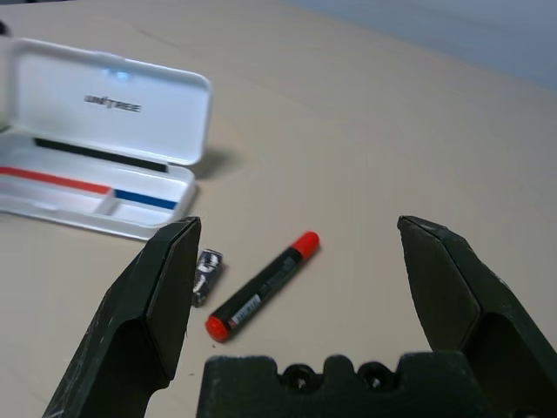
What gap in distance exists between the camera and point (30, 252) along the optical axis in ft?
0.813

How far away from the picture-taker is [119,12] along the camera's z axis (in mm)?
750

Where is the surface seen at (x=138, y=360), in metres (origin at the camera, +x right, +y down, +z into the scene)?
(-0.031, 0.035, 0.078)

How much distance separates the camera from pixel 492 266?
316mm

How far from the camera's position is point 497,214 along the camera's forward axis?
0.382 metres

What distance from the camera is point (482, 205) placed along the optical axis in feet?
1.285

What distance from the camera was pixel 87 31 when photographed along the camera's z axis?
24.51 inches

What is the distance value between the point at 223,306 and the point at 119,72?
24.3 centimetres

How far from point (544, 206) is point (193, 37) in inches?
26.36

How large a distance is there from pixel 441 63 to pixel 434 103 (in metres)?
0.315

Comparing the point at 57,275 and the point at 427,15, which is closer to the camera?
the point at 57,275

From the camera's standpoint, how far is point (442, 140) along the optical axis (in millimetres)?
508

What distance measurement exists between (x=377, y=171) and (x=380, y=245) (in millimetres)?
126

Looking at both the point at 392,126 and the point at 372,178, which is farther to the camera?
the point at 392,126

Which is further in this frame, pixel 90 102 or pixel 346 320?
pixel 90 102

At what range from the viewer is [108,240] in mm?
270

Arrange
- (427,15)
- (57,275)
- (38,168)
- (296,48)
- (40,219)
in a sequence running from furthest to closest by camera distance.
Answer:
(427,15), (296,48), (38,168), (40,219), (57,275)

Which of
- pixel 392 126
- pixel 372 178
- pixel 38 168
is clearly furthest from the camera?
pixel 392 126

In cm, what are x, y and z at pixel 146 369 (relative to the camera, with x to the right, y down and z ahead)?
(-3.0, 3.9, 8.2)

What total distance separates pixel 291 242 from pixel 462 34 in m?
0.831

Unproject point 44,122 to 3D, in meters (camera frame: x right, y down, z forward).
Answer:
(-0.226, -0.086, 0.336)

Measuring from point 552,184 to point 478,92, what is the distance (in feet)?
1.119

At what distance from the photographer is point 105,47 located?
0.577m
